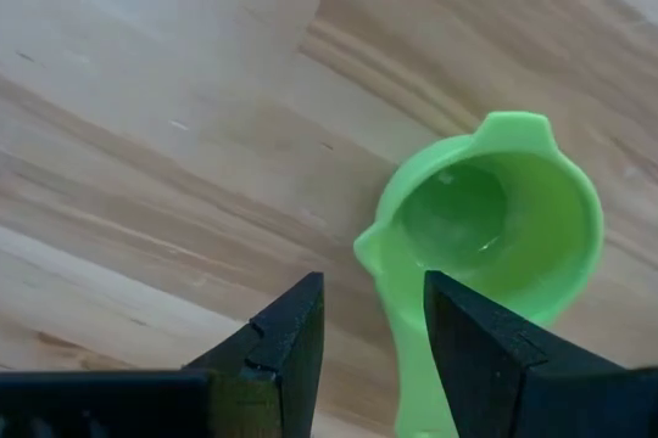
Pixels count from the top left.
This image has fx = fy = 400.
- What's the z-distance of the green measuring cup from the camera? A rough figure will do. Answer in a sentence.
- The camera is 145 mm from the green measuring cup.
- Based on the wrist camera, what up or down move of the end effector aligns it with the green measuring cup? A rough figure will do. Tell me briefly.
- A correction of 6 mm up.
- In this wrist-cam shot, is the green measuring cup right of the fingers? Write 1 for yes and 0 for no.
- 1
